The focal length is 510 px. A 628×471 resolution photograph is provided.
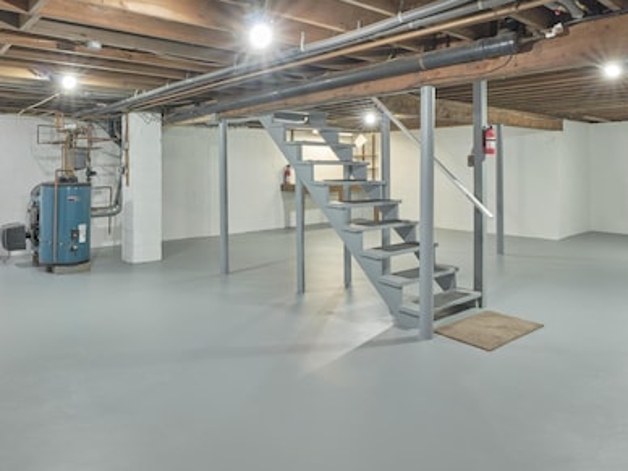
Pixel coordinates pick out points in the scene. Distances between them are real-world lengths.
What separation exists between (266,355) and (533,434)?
1691 millimetres

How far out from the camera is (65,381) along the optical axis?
302cm

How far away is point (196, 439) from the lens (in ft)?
7.78

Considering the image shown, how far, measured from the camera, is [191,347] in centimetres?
359

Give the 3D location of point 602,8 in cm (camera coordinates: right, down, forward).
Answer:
(171, -134, 303)

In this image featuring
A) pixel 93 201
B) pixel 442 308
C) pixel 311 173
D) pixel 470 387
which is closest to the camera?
pixel 470 387

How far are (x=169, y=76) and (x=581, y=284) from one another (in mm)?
4758

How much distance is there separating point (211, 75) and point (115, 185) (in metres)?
4.63

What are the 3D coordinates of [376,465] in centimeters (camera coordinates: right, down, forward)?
(26, 97, 217)

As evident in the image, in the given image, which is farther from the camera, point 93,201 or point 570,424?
point 93,201

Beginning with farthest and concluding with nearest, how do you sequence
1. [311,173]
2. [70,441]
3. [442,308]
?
[311,173]
[442,308]
[70,441]

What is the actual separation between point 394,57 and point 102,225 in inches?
234

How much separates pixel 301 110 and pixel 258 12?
2548 mm

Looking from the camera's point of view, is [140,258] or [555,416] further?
[140,258]

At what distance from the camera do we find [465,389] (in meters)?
2.93

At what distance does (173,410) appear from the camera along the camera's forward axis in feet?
8.71

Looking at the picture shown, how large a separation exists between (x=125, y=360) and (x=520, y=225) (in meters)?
7.75

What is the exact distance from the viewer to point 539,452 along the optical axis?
2.27 m

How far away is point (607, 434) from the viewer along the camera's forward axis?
242 centimetres

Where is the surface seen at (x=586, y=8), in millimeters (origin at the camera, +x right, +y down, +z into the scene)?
(1567, -1304, 2945)

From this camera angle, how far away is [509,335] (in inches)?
151

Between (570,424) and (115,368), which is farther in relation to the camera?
(115,368)

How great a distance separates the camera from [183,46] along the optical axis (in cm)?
378
